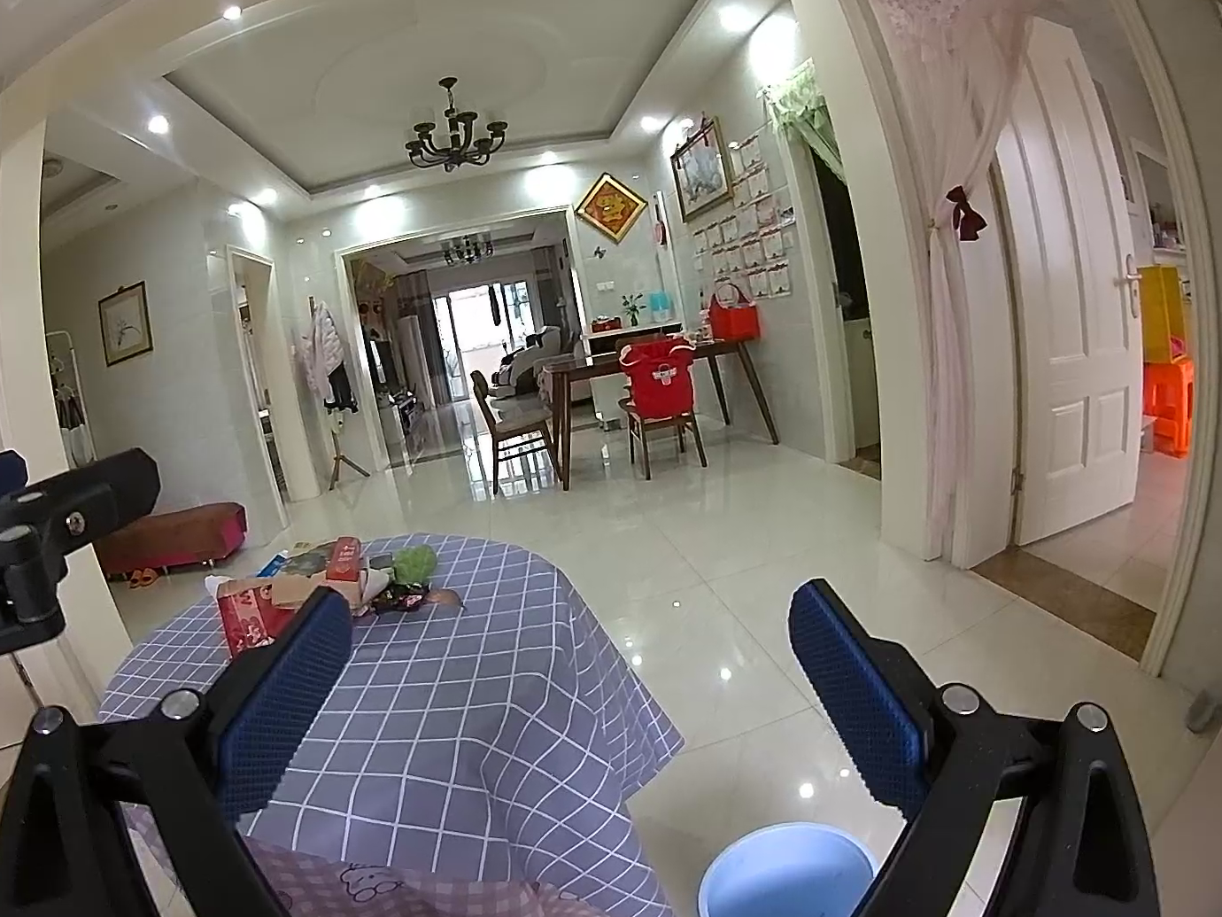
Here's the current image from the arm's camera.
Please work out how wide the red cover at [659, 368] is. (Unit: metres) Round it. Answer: 0.3 meters.
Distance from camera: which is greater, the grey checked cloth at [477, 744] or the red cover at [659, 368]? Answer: The red cover.
